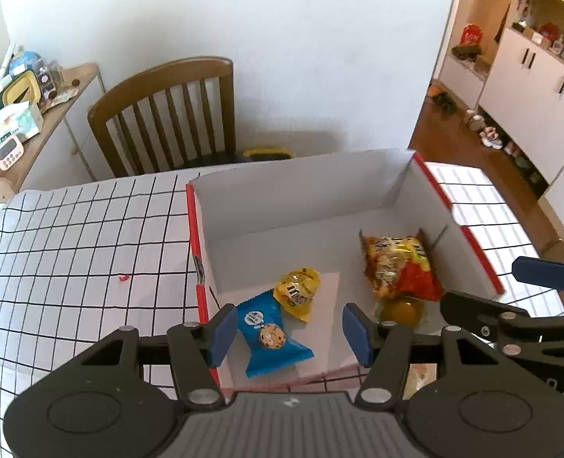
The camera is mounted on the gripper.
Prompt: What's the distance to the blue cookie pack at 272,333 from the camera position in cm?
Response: The blue cookie pack at 272,333 sits about 26.6 cm away.

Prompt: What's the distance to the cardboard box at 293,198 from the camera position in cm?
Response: The cardboard box at 293,198 sits about 35.5 cm away.

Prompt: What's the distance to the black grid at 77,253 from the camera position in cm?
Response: The black grid at 77,253 sits about 36.0 cm away.

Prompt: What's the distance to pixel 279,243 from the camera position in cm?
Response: Pixel 279,243 sits about 37.6 cm away.

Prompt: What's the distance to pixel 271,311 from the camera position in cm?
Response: Pixel 271,311 sits about 28.7 cm away.

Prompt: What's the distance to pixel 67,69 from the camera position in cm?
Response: Pixel 67,69 sits about 71.4 cm away.

